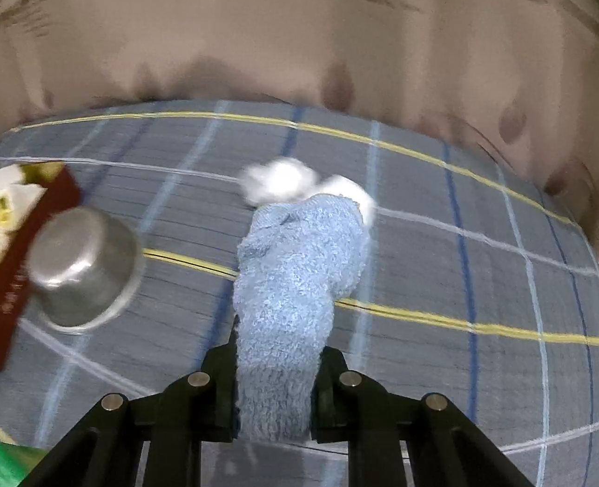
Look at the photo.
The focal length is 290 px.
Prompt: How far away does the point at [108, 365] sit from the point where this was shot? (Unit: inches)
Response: 6.3 inches.

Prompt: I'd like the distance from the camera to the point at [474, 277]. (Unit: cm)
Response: Depth: 24.4 centimeters.

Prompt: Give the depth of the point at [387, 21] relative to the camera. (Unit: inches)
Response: 9.8 inches from the camera.

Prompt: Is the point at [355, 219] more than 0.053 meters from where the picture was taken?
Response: yes

